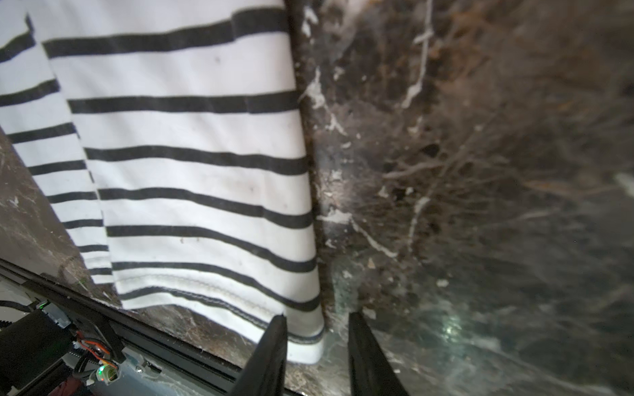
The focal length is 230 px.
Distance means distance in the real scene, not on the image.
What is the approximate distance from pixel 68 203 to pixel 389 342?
0.199m

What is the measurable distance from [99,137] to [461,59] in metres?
0.123

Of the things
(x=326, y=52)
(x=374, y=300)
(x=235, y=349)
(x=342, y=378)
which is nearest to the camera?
(x=326, y=52)

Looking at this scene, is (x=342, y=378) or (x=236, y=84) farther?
(x=342, y=378)

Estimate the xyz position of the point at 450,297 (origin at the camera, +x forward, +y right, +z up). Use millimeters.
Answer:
(79, 46, -32)

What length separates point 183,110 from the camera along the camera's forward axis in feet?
0.256

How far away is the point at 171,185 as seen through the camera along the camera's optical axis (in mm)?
96

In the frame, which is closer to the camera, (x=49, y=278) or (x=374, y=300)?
(x=374, y=300)

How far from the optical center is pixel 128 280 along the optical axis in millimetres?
125

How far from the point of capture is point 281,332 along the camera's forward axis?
84 mm

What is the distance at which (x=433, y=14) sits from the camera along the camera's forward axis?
51mm

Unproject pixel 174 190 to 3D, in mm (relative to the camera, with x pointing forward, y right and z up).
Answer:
(97, -61, 3)

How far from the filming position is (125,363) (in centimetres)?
28.2

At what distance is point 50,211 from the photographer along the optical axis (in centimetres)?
19.1

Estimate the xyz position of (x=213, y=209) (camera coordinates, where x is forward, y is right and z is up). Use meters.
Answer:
(0.096, -0.043, -0.005)

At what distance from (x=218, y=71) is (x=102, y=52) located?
41 millimetres

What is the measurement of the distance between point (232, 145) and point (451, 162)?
2.74 inches

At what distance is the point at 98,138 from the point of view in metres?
0.088

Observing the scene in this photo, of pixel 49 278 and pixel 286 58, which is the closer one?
pixel 286 58

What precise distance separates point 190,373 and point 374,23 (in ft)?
0.967

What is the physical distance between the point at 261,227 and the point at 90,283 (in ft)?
0.856

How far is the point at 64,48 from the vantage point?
0.075 meters

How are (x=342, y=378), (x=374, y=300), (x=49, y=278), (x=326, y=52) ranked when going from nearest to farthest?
(x=326, y=52) → (x=374, y=300) → (x=342, y=378) → (x=49, y=278)
